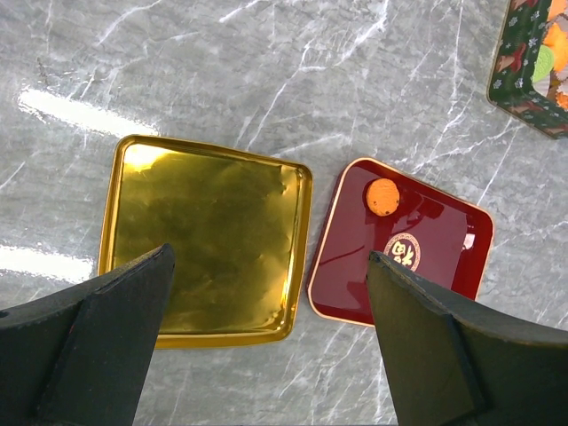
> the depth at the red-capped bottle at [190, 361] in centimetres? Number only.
red-capped bottle not visible
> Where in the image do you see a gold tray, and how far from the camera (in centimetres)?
[204, 221], 31.1 centimeters
